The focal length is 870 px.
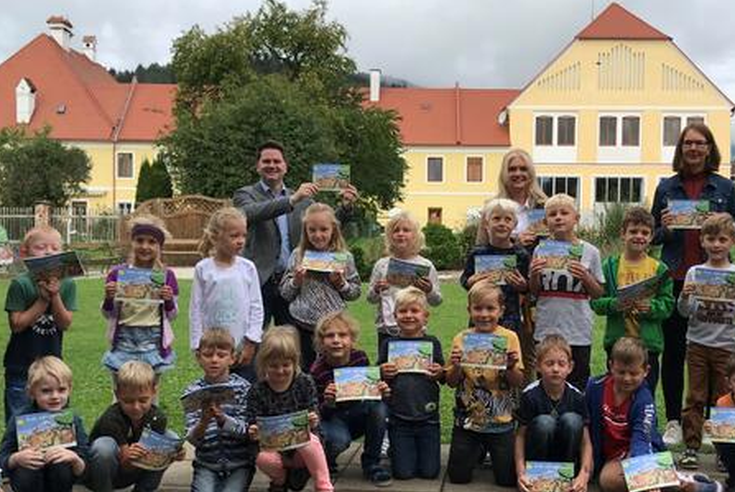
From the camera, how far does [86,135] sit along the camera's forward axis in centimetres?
5556

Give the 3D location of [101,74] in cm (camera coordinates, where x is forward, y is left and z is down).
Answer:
(6573, 1973, -1270)

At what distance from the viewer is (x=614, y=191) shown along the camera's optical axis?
159 ft

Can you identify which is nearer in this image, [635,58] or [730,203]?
[730,203]

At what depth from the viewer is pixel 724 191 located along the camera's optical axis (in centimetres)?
593

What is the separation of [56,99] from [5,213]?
914 inches

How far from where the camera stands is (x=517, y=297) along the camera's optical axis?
597 centimetres

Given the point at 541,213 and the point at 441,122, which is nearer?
the point at 541,213

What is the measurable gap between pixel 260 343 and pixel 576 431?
2.08m

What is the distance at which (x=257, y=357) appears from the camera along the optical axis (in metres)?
5.24

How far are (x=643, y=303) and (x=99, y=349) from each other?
7.87 metres

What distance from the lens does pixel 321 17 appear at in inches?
1761

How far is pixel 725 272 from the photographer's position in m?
5.37

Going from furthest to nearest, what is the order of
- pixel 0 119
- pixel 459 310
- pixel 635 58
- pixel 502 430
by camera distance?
1. pixel 0 119
2. pixel 635 58
3. pixel 459 310
4. pixel 502 430

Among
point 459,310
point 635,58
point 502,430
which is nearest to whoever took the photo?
point 502,430

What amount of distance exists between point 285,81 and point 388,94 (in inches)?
925

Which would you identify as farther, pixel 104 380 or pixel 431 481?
pixel 104 380

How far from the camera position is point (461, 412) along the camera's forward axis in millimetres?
5590

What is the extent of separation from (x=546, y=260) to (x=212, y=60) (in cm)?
3971

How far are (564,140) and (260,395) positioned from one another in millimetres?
46071

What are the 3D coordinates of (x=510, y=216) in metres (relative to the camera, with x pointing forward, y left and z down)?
(5.87, -0.97, -0.20)

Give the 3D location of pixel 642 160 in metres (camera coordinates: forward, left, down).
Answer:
(48.24, -15.46, -4.82)

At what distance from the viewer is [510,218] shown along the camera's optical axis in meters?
5.87
